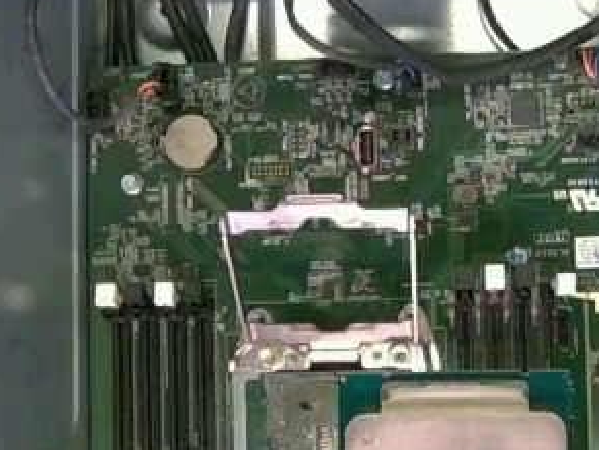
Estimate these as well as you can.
How far is the spot at (85, 48) from where the picture was taken in cm?
=> 31.5 centimeters
For this image, determine the depth of the spot at (579, 122). Answer in cm.
=> 28.6 centimeters
Could you work out the distance between the spot at (85, 48) and the spot at (99, 60) in cm?
=> 1.1 centimeters
How far does the camera sit from the spot at (351, 317) in cm?
=> 29.7 centimeters
Is the separation between the spot at (60, 38) and the camera under 20 centimeters? (Y/N)
=> N
